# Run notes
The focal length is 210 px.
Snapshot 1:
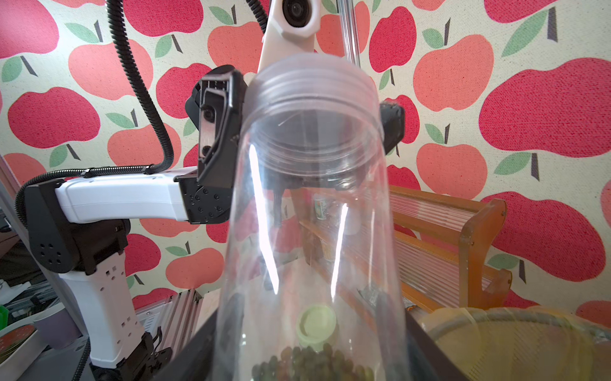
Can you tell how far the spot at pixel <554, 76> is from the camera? 33.0 centimetres
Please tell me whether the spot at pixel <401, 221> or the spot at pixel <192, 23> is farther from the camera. The spot at pixel <192, 23>
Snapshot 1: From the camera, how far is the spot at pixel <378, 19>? 63.5 centimetres
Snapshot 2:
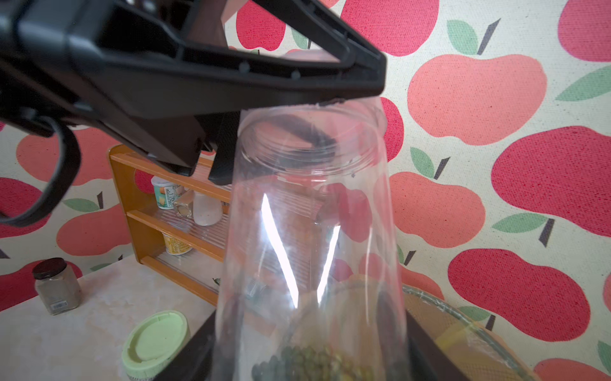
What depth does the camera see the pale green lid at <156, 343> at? 30.5 centimetres
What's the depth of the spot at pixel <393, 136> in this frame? 45.0 centimetres
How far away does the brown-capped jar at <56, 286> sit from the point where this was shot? 43.4 centimetres
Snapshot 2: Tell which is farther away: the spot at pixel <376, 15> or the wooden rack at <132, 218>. The wooden rack at <132, 218>
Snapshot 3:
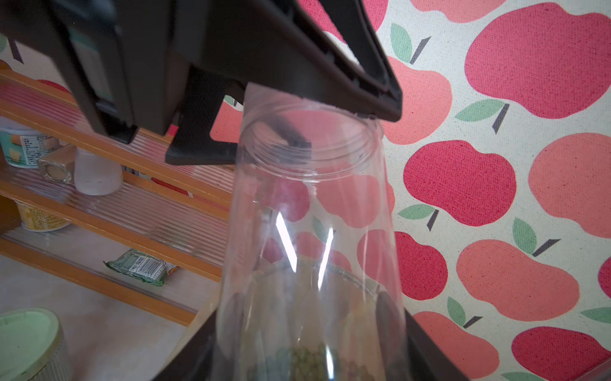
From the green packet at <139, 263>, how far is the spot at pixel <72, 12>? 51.5 centimetres
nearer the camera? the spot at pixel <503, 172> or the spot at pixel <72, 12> The spot at pixel <72, 12>
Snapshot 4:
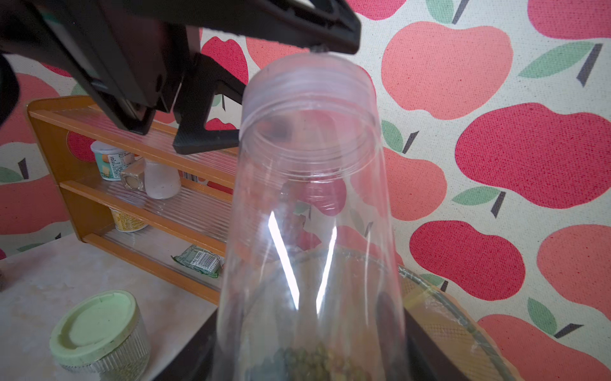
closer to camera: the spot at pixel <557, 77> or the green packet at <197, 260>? The spot at pixel <557, 77>
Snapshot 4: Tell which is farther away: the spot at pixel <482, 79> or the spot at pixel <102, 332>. The spot at pixel <482, 79>
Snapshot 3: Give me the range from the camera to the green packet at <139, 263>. 43.0 centimetres
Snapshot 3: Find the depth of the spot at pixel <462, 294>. 46.4 centimetres
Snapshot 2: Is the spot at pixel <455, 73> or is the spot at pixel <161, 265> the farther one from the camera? The spot at pixel <161, 265>
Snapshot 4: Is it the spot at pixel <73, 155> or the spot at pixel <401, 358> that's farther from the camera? The spot at pixel <73, 155>
